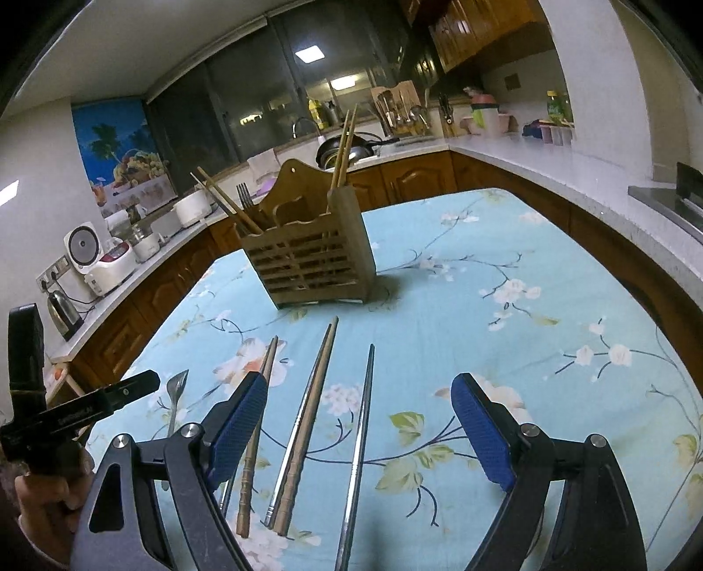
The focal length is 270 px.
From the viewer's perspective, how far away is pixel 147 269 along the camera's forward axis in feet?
3.120

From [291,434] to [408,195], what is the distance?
1.288 meters

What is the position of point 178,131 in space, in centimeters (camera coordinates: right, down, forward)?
(-153.9, -146.2, 161.5)

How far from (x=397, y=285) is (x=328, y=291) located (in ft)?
0.280

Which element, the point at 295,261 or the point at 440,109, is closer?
the point at 295,261

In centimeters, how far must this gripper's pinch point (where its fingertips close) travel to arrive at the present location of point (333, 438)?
9.5

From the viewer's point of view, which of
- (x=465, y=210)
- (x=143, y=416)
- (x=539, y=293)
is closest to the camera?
(x=539, y=293)

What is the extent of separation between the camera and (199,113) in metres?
1.552

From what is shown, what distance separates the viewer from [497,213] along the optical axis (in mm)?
420

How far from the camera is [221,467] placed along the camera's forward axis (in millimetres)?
63

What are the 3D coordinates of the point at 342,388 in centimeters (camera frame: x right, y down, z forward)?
(-1.2, 7.7, 23.0)

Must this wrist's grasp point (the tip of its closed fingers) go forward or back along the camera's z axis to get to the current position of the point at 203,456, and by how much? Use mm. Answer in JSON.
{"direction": "back", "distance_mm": 69}

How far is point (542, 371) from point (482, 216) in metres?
0.334

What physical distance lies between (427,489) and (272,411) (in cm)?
15.5

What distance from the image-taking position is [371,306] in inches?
12.39

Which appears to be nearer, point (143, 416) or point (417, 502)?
point (417, 502)

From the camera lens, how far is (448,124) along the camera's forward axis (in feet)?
4.332

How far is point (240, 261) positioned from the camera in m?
0.618

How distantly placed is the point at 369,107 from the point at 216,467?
203.6 centimetres

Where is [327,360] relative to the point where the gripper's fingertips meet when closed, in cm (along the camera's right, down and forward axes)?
(-2.9, 2.3, 13.4)

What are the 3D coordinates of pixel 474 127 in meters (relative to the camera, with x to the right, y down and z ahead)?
(0.691, -1.012, 1.232)

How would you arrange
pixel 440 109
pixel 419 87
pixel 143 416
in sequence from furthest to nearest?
pixel 419 87 > pixel 440 109 > pixel 143 416

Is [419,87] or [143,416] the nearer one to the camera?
[143,416]

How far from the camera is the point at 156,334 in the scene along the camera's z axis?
1.489 ft

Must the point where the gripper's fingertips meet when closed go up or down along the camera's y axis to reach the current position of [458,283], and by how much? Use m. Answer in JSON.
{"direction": "up", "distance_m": 0.057}

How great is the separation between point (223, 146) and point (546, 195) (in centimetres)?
221.6

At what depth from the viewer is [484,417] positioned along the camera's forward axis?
7.9cm
